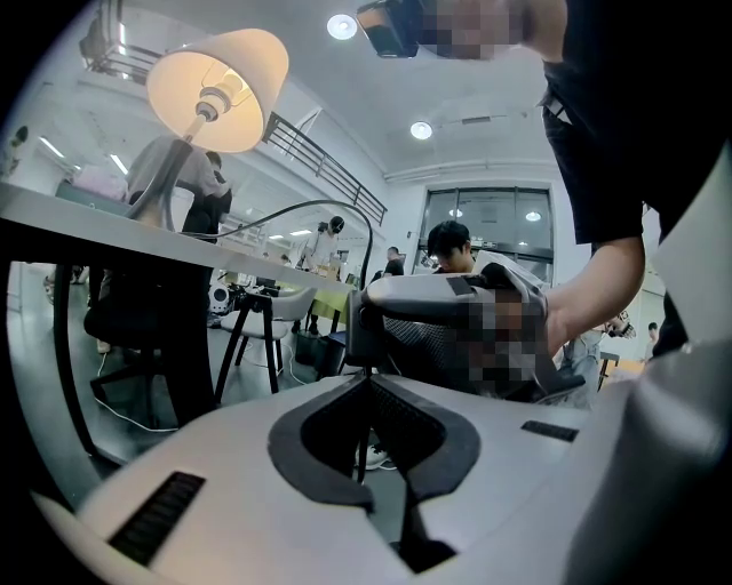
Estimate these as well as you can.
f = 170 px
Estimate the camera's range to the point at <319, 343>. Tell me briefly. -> 4.6 feet from the camera.
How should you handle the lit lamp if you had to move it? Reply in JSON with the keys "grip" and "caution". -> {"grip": "hold it by the stand, not the shade", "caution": "avoid touching the bulb and don't pull on any cord"}
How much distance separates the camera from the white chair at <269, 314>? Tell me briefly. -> The depth is 2.4 feet.
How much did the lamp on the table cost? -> Can't tell from the photo.
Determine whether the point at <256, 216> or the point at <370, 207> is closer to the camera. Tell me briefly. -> That would be the point at <256, 216>.
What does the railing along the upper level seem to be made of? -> Metal, by the look of it.
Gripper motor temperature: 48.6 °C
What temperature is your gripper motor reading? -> 48.6 °C
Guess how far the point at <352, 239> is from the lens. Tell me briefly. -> Estimated at 16.9 feet.
